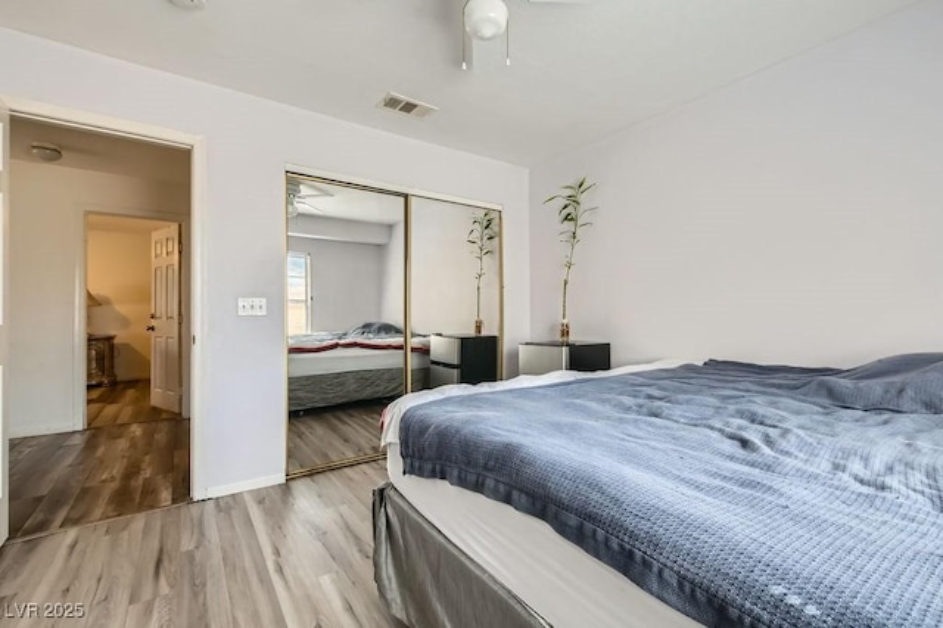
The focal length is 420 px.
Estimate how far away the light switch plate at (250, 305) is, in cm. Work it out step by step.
Opposite edges: (237, 307), (267, 307)
Physical size ≈ 18.7 cm
Size in the image = 267 − 237 = 30 px
Depth = focal length × physical size ÷ size in the image = 420 × 18.7 ÷ 30 = 261.8 cm
